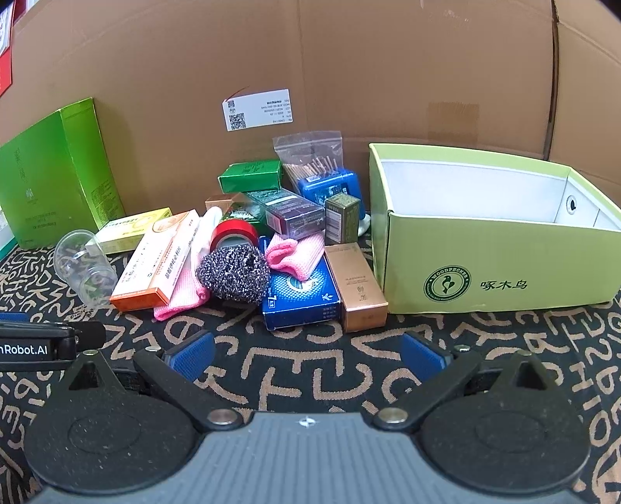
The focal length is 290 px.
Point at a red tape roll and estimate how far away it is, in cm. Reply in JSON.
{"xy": [231, 232], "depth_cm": 25.2}
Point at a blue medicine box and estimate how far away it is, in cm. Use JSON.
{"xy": [292, 301], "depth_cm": 20.8}
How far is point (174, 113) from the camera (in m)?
0.30
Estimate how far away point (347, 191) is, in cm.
28.5
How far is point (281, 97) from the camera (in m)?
0.29
